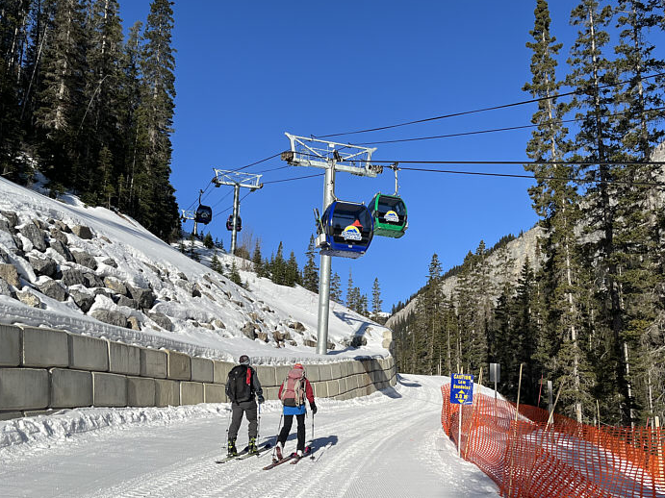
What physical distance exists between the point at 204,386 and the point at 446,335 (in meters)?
63.2

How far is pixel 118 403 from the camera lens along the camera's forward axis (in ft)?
36.2

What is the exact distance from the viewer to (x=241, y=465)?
26.2ft

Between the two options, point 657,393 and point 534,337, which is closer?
point 657,393

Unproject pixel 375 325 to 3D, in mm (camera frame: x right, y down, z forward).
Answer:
(3180, 5593, 36424)

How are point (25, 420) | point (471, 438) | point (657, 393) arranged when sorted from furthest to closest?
point (657, 393) → point (471, 438) → point (25, 420)

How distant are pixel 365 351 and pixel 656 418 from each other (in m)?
22.4

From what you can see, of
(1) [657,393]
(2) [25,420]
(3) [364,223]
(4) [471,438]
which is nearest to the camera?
(2) [25,420]

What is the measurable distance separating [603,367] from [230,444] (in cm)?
2630

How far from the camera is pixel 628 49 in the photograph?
2668 cm

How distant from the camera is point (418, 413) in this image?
20.6 metres

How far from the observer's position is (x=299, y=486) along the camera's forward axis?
6.65 meters

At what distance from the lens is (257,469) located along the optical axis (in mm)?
7776

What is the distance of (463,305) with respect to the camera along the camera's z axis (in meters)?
70.3

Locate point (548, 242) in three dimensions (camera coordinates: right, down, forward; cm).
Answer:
(1255, -36, 2866)

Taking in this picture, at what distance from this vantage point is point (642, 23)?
24789mm

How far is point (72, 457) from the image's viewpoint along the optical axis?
25.8ft

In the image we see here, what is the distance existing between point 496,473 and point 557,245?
70.3 ft

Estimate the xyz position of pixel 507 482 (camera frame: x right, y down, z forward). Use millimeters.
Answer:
(2778, 3702, 7759)

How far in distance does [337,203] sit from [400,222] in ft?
8.33

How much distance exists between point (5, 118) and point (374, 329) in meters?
25.9

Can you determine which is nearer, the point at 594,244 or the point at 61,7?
the point at 594,244
